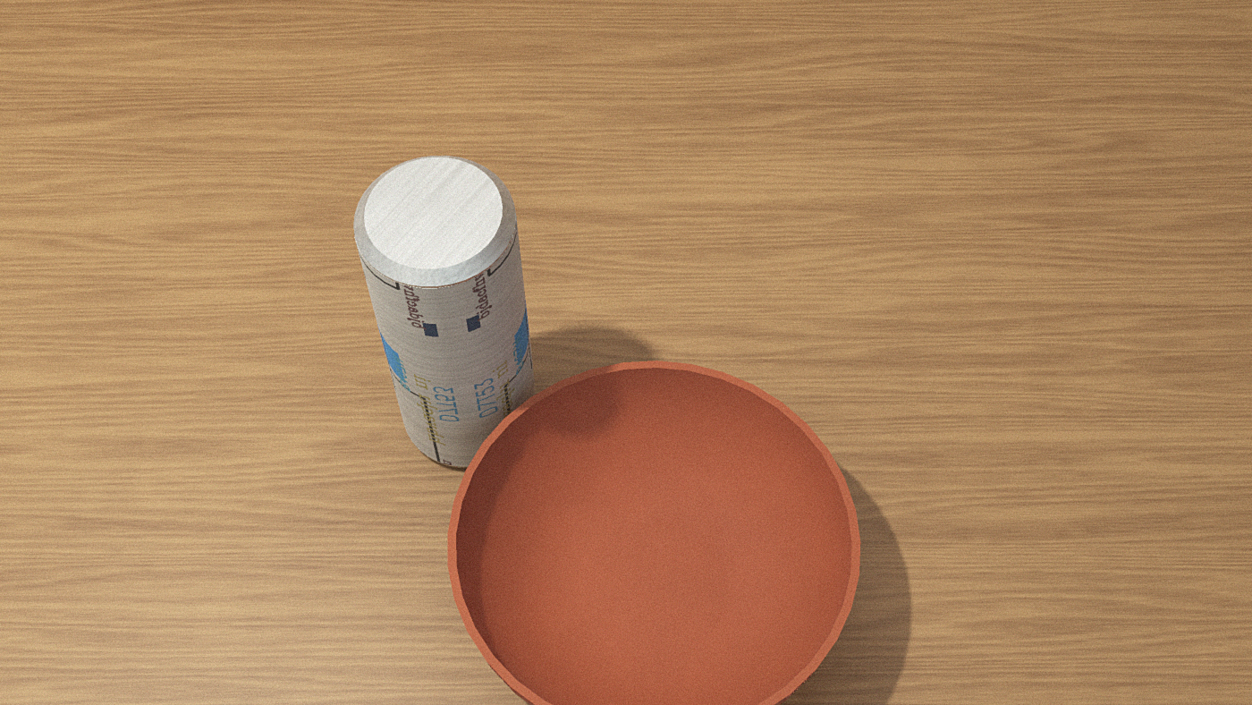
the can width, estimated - 5 cm
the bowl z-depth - 59 cm
